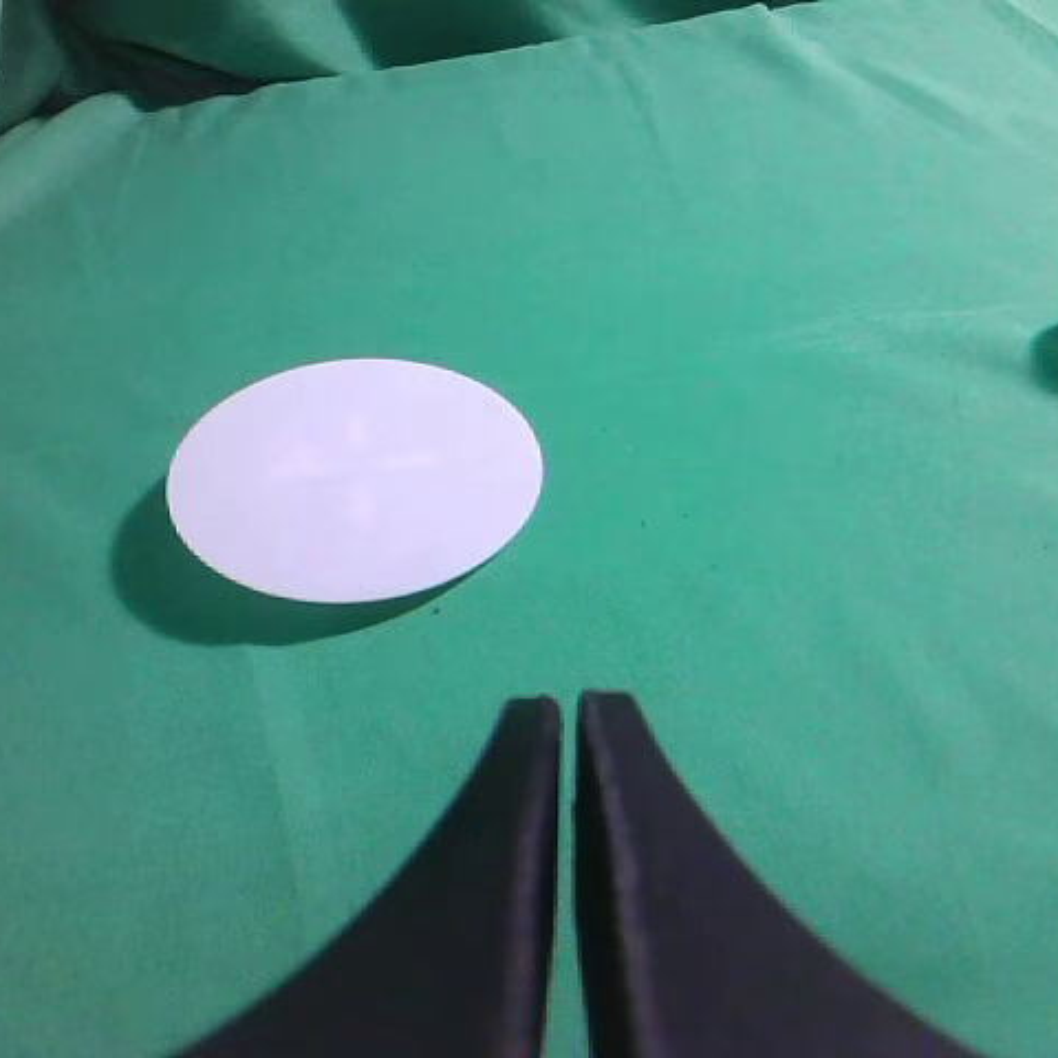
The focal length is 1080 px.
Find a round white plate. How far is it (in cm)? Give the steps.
Location: (349, 479)
Opposite edges: (168, 481), (541, 481)
Span in pixels = 541 − 168 = 373 px
Physical span ≈ 11.8 cm
Depth = focal length × physical span ÷ span in pixels = 1080 × 11.8 ÷ 373 = 34.2 cm
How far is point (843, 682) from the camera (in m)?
0.272
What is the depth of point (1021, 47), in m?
0.578
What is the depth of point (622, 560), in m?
0.313
